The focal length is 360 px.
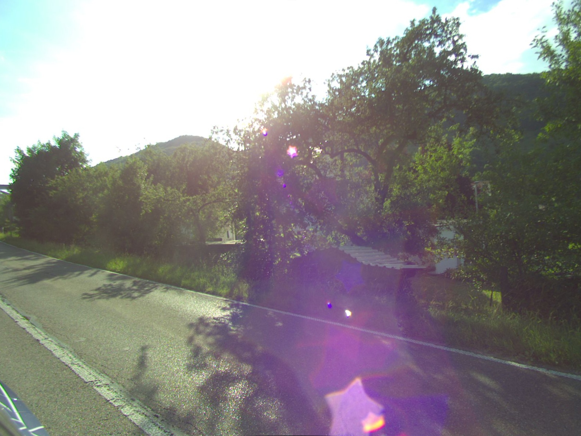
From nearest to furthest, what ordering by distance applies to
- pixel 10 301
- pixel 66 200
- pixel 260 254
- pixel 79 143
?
1. pixel 10 301
2. pixel 260 254
3. pixel 66 200
4. pixel 79 143

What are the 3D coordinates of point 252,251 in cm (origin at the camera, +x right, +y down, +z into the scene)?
(-107, 91, 1021)

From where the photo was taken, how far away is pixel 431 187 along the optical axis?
1105cm

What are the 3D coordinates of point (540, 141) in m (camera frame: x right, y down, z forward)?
(4.22, -1.26, 6.05)

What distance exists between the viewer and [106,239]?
16725 millimetres

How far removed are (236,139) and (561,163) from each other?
385 inches

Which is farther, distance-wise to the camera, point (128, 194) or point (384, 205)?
point (128, 194)

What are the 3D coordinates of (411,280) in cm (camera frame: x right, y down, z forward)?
(286, 143, 851)

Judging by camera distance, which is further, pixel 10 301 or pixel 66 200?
pixel 66 200

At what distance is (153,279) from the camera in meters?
9.36

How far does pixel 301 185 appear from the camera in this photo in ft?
29.2

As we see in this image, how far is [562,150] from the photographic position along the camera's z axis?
558 centimetres

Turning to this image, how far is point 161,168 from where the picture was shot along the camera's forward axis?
1004 inches

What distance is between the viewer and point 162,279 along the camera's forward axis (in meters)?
9.21

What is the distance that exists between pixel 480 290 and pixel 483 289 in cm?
21

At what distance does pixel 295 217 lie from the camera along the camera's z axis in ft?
30.9

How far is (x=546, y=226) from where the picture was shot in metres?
4.93

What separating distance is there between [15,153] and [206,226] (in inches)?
940

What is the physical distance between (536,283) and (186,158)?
1971cm

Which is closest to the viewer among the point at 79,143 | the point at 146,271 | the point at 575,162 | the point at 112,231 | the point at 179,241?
the point at 575,162

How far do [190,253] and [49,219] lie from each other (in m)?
17.2

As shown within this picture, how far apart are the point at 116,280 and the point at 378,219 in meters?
7.85

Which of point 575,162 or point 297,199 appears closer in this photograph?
point 575,162
